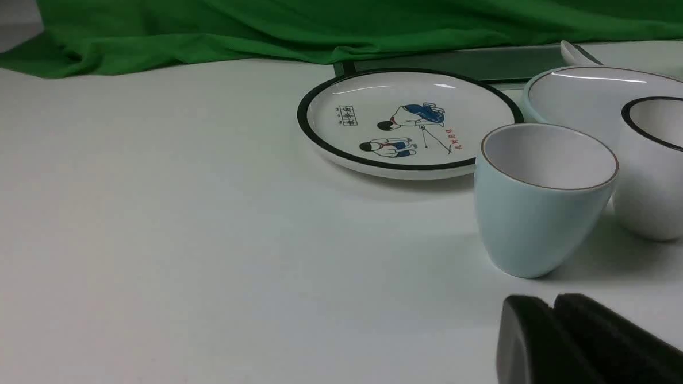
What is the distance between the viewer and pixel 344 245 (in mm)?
337

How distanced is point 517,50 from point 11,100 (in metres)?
0.546

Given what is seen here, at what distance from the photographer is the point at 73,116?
1.602 feet

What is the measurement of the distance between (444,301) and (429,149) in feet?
0.530

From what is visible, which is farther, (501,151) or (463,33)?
(463,33)

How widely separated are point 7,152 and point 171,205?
17.3cm

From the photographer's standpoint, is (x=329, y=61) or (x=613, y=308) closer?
(x=613, y=308)

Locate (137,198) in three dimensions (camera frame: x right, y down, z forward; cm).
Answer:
(-14.9, 0.5, 38.2)

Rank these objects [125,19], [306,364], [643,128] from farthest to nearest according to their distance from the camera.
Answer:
[125,19], [643,128], [306,364]

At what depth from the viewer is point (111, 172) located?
1.348 feet

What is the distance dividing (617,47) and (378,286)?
0.499 metres

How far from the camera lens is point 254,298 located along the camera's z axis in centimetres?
29.9

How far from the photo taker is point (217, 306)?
29.5cm

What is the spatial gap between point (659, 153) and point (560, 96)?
212 mm

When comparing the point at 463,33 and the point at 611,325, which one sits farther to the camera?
the point at 463,33

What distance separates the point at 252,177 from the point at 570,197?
234 millimetres

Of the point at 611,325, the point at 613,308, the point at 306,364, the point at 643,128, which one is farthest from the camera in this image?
the point at 643,128

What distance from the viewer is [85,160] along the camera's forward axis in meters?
0.426

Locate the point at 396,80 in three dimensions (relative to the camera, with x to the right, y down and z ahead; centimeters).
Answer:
(5.4, -11.0, 51.2)

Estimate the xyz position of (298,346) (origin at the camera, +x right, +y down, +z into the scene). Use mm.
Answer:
(-22, 81, 270)

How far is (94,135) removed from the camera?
460 mm

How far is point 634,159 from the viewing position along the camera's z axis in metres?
0.311

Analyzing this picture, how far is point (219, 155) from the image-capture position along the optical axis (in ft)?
1.414
